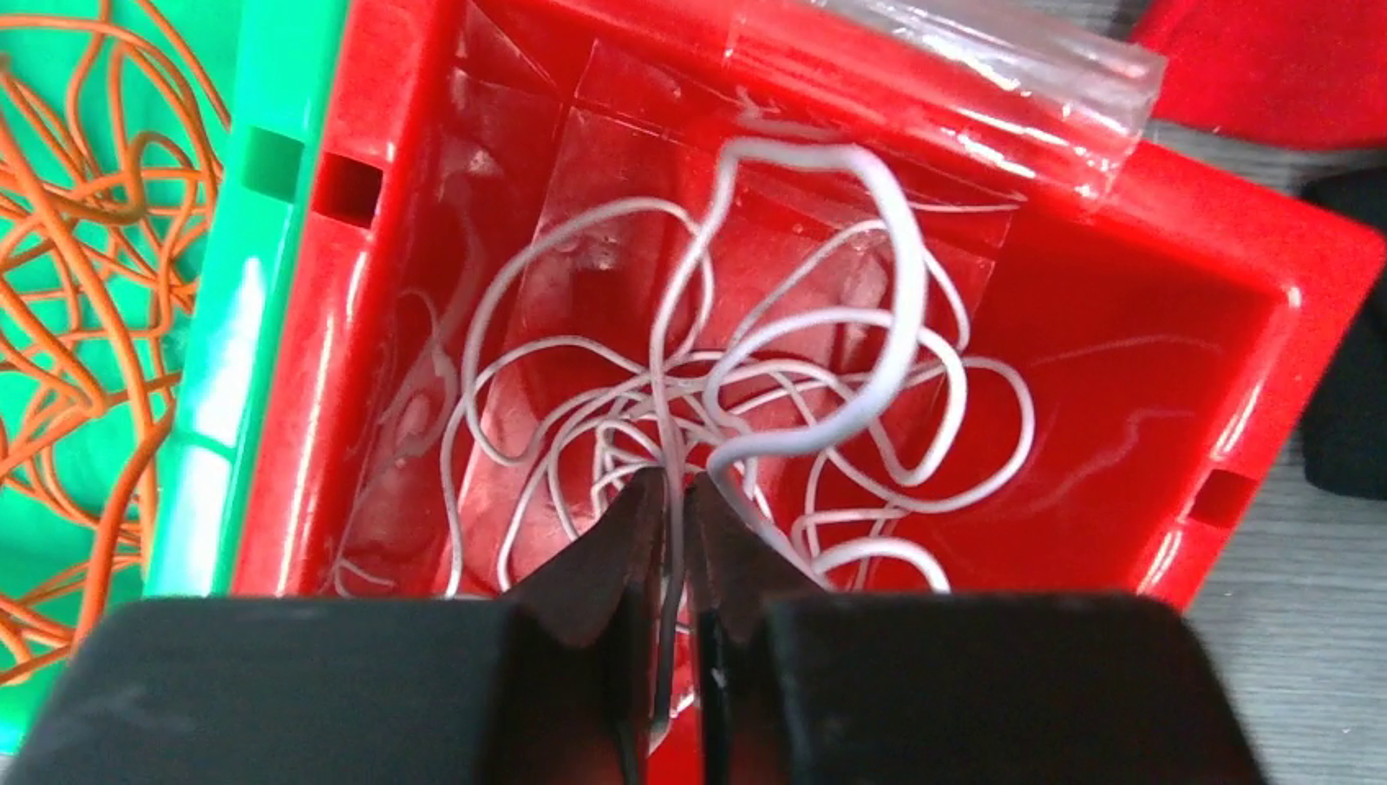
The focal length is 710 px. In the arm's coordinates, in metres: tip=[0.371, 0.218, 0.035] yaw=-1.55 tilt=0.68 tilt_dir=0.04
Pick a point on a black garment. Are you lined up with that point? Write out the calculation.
Black garment: at (1345, 416)
Going straight down, the gripper lands at: (670, 486)
Gap right in the picture ~ 0.151 m
Gap up in the picture ~ 0.013 m
Picture right, in the arm's axes = (cos(yaw), sin(yaw)) = (cos(-1.55), sin(-1.55)) = (0.021, -1.000)
Picture up, in the arm's axes = (-sin(yaw), cos(yaw)) = (1.000, 0.021)
Move = gap right * picture right + gap up * picture up = 0.151 * (0.021, -1.000) + 0.013 * (1.000, 0.021) = (0.016, -0.151) m
Target = tip + move = (0.371, 0.218) + (0.016, -0.151) = (0.387, 0.067) m
Length of the move = sqrt(0.016**2 + (-0.151)**2) = 0.152 m
Lined up (within 0.02 m)? 0.152 >= 0.02, so no
